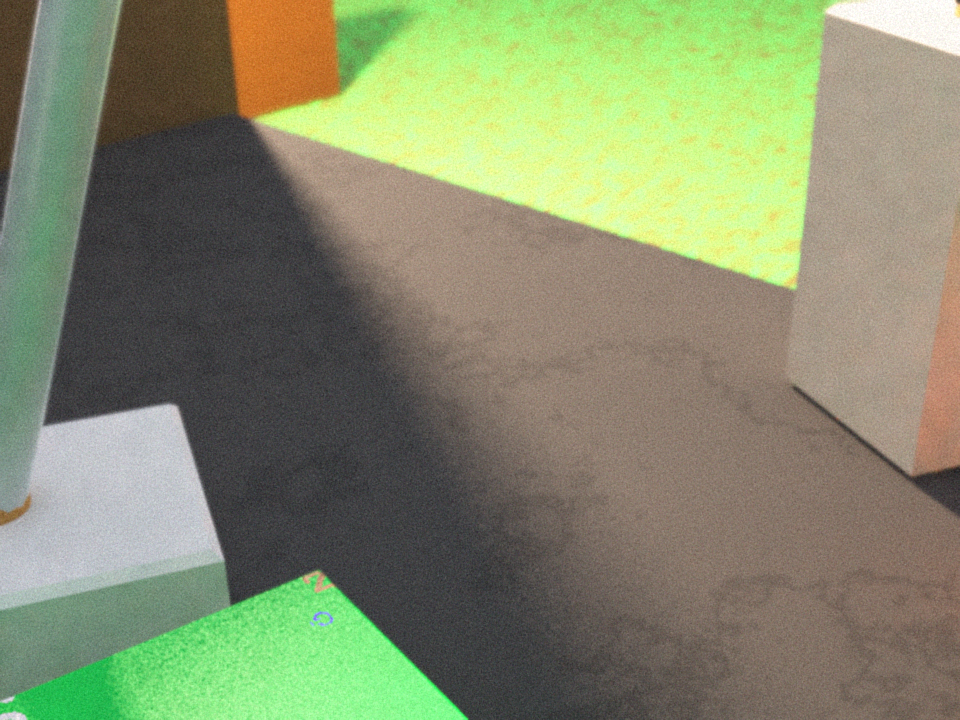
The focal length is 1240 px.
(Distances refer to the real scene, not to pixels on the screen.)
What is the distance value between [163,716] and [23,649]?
0.214ft

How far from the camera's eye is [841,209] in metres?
0.318

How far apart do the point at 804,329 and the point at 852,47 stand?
0.080 meters

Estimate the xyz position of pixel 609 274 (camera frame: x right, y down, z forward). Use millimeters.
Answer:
(45, -30, 432)

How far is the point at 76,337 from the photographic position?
0.395m

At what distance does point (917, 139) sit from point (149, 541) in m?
0.193

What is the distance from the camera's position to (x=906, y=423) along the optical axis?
1.011 ft

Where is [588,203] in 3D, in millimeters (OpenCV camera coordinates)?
(198, -285, 2252)

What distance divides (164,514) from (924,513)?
7.02 inches

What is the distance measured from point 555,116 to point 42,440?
100.50 inches

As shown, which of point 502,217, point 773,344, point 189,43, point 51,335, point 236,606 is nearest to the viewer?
point 236,606

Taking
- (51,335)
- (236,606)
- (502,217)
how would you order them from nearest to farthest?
(236,606), (51,335), (502,217)

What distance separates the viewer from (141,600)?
241 mm

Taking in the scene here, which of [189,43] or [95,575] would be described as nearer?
[95,575]

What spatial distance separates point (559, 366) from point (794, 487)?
8.7 cm

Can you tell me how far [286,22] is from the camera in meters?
2.764

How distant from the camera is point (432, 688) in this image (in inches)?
7.47

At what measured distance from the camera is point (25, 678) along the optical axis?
0.240 m

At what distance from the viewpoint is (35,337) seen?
23.0 centimetres

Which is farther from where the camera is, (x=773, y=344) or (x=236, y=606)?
(x=773, y=344)

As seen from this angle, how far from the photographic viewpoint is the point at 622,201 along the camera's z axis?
2.258 m

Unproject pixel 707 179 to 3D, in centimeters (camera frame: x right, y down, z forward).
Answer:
(43.4, -34.5, 235.9)

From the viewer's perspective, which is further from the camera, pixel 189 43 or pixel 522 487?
pixel 189 43
